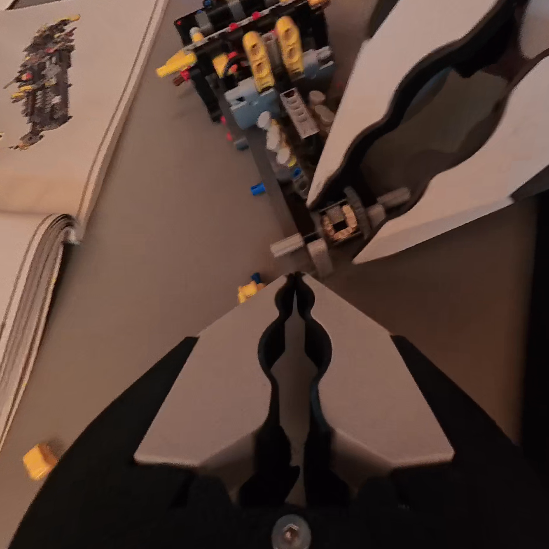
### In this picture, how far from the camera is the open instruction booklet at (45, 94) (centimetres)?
roughly 30.5 centimetres

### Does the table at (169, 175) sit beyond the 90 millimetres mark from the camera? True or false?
true

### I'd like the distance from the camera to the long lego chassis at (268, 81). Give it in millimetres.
roughly 170 millimetres

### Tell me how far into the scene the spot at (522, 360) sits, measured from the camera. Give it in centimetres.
roughly 13.0 centimetres

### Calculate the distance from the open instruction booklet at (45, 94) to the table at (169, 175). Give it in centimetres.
roughly 16.1 centimetres

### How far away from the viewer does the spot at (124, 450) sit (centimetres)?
roughly 6.5 centimetres

